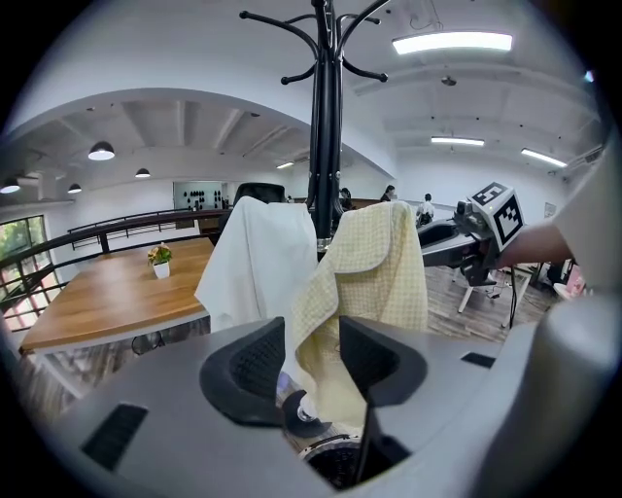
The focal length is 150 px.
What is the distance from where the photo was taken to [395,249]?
14.9 cm

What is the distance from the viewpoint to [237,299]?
0.702 ft

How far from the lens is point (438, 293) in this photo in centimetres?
169.6

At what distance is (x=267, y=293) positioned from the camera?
0.225 metres

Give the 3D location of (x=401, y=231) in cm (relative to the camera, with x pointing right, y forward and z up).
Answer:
(10.1, 14.7, 2.1)

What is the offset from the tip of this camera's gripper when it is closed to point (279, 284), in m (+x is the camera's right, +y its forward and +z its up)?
(-0.057, 0.109, -0.001)

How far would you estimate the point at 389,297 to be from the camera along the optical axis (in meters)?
0.157

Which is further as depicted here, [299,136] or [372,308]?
[299,136]

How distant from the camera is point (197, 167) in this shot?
14.972 feet

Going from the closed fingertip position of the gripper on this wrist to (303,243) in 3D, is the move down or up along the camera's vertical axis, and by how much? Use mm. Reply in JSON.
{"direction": "up", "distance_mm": 62}

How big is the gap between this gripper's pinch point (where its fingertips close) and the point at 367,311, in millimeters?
91

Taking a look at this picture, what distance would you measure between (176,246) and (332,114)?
126.3 centimetres

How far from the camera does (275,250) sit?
0.214 meters

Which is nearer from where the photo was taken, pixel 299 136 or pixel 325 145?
pixel 325 145

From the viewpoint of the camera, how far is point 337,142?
0.676 ft

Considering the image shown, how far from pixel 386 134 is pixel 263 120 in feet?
11.131

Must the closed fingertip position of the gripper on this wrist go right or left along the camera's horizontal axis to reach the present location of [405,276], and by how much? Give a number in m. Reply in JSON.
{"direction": "right", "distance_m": 0.098}

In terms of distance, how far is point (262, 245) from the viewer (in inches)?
8.49

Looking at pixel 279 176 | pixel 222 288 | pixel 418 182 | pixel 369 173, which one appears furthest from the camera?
pixel 279 176

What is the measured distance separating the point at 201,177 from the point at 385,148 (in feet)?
21.826

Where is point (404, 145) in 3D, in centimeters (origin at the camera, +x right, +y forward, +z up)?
(284.3, 343.1, 316.5)

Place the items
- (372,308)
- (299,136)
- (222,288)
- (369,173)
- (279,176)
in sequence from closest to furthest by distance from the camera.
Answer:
(372,308), (222,288), (299,136), (369,173), (279,176)

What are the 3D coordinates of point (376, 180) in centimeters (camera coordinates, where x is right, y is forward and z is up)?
(229.3, 459.1, 242.2)

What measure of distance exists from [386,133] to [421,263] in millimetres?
4694

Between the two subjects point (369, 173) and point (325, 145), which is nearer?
point (325, 145)

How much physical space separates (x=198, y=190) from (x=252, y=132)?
3838 mm

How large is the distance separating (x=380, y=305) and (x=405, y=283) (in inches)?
1.63
